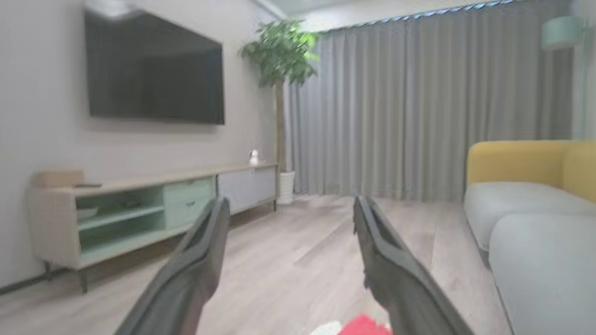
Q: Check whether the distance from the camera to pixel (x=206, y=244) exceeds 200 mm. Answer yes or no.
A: No
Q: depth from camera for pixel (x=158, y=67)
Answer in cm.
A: 217.5 cm
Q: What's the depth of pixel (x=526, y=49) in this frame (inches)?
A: 126.5 in
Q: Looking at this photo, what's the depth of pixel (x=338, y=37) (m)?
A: 3.957 m
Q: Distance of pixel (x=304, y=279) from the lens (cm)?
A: 161.8 cm
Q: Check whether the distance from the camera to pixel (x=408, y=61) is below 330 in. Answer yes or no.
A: Yes
